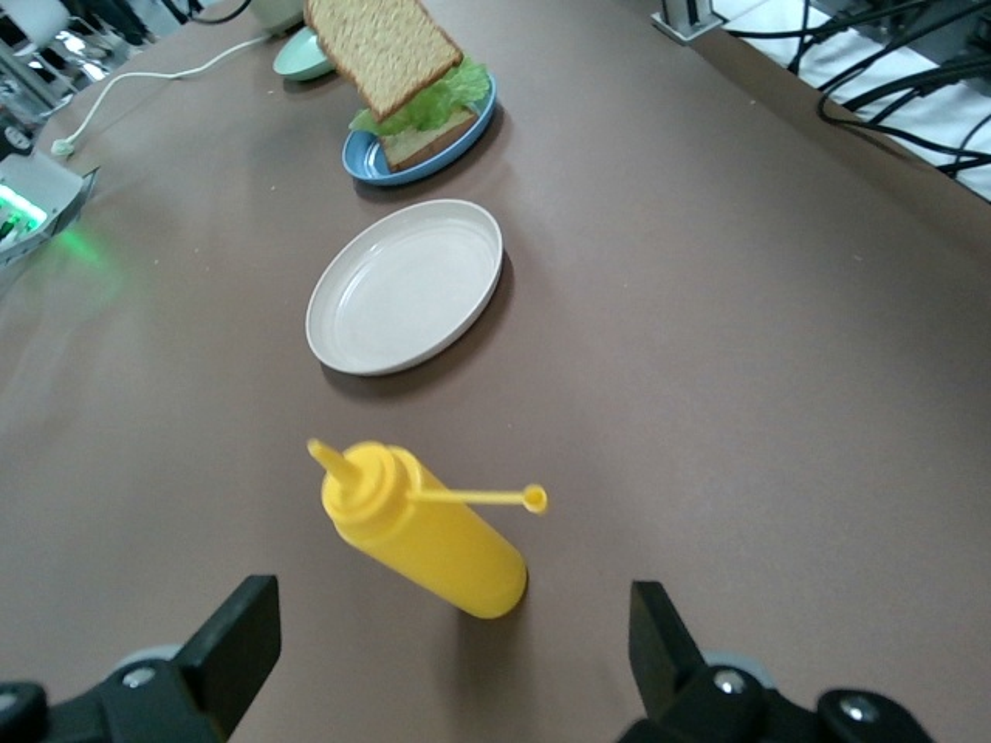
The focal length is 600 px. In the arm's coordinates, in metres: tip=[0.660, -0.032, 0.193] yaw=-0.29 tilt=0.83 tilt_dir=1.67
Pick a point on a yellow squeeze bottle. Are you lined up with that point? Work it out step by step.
Yellow squeeze bottle: at (390, 510)
Spot straight below the gripper: (621, 692)
Gap right in the image ≈ -0.059 m
Gap up in the image ≈ 0.055 m
Image right, in the arm's axes = (cos(yaw), sin(yaw)) = (cos(-0.29), sin(-0.29)) = (0.958, -0.286)
Image up, in the arm's axes = (-sin(yaw), cos(yaw)) = (0.286, 0.958)
Move = gap right · image right + gap up · image up = -0.059 · (0.958, -0.286) + 0.055 · (0.286, 0.958) = (-0.041, 0.070) m
Target = tip + move = (0.660, -0.032) + (-0.041, 0.070) = (0.619, 0.038) m
Distance to move = √((-0.041)² + 0.070²) = 0.081 m
Lined up (within 0.02 m)? 0.081 ≥ 0.02, so no
